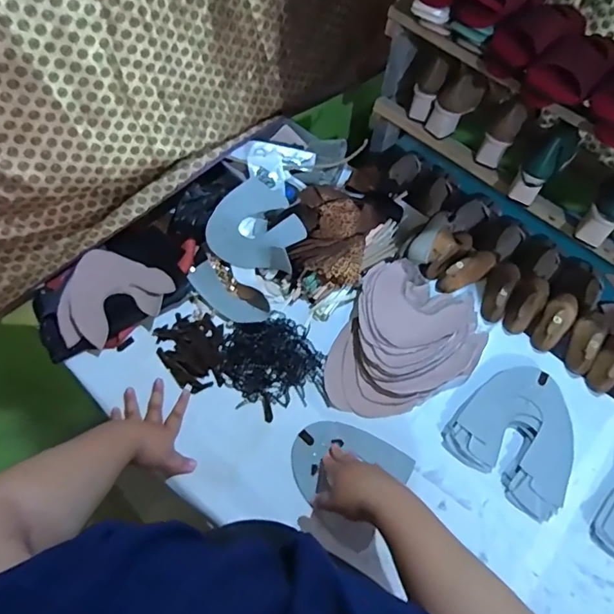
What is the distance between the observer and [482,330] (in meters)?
0.851

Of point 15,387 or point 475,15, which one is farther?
point 15,387

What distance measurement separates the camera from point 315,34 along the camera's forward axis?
3.155 ft

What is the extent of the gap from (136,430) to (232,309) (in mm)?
269

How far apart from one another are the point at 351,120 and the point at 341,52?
0.971 ft

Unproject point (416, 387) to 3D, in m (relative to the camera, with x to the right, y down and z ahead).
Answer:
(0.179, 0.126, 0.781)

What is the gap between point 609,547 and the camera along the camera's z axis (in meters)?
0.698

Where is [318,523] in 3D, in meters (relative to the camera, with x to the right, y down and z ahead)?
(0.018, 0.304, 0.704)

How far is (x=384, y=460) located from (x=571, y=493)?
27.9 cm

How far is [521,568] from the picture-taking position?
2.251ft

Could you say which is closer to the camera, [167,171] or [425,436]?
[425,436]

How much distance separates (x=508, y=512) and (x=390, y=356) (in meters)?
0.274

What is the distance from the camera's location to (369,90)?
130.6 centimetres

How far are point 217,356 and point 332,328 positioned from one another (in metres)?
0.206

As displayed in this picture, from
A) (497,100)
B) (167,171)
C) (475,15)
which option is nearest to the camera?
(475,15)

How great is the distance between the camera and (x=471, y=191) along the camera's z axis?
1184 millimetres

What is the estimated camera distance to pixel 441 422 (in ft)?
2.520

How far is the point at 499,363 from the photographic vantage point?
0.809 meters

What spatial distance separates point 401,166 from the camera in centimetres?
111.3

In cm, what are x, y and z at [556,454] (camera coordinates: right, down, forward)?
(38.4, 22.2, 74.7)

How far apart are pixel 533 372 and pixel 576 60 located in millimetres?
494

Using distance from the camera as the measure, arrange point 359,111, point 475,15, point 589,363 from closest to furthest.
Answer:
point 475,15
point 589,363
point 359,111

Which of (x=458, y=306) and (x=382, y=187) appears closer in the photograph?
(x=458, y=306)
